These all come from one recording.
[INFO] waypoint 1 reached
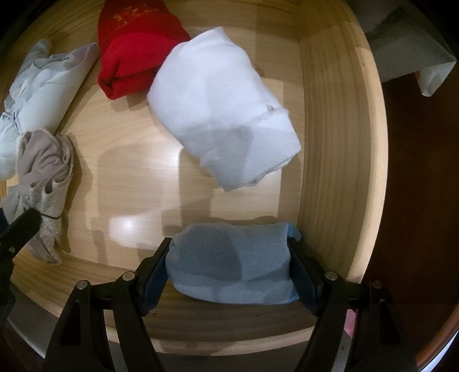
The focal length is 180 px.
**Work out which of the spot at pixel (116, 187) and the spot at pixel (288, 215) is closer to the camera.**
the spot at pixel (116, 187)

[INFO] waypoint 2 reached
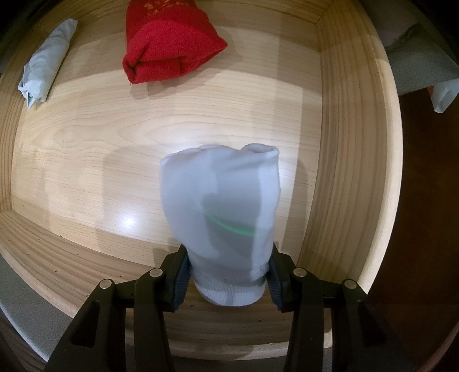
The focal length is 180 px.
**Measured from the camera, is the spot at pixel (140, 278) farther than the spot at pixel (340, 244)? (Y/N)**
N

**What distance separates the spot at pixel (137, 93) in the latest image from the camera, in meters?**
0.123 m

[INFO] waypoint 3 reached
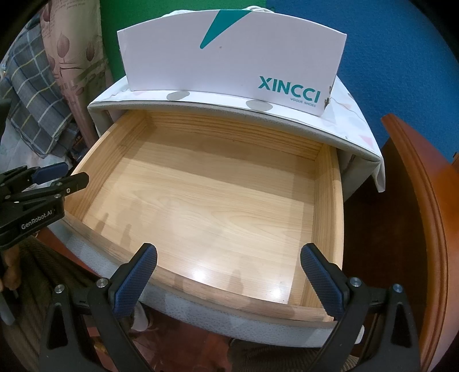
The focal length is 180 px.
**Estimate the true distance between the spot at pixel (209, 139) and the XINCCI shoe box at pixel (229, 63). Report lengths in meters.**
0.210 m

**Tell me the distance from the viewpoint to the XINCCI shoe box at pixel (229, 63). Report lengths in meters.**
0.168 m

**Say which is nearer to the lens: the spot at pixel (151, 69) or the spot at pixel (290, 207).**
the spot at pixel (151, 69)

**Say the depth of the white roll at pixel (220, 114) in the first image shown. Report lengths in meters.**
0.080 m

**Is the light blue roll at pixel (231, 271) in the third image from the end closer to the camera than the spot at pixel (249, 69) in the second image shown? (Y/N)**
Y

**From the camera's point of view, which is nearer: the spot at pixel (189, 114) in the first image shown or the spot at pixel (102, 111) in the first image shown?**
the spot at pixel (189, 114) in the first image shown

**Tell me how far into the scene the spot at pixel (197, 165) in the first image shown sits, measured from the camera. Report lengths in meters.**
0.130 m

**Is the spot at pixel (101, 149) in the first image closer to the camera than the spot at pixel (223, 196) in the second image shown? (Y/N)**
N

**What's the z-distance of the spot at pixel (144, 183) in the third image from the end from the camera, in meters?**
0.128 m

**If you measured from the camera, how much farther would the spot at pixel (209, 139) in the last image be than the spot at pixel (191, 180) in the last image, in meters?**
0.052 m

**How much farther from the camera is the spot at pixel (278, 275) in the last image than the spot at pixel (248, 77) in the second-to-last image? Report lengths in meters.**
0.115 m

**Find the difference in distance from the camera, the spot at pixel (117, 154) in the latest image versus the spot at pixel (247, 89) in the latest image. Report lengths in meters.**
0.139 m

